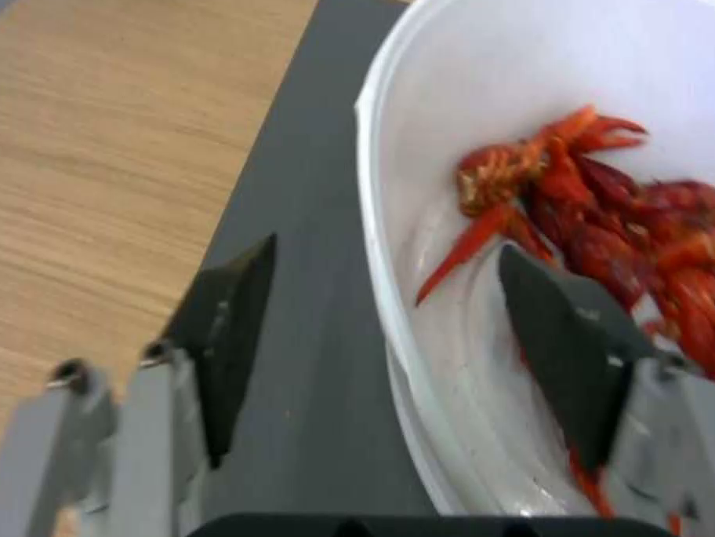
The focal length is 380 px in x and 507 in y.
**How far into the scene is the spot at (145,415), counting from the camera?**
7.6 cm.

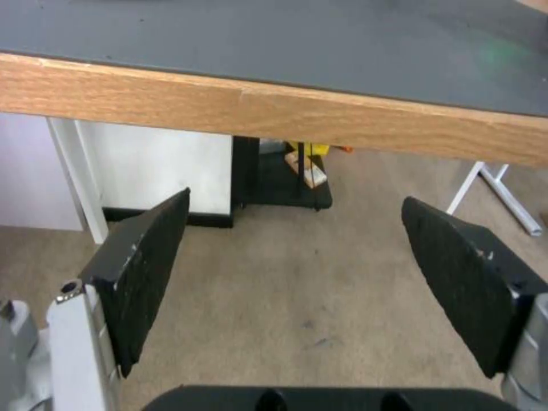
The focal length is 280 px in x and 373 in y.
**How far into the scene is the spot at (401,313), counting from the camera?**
96.8 cm.

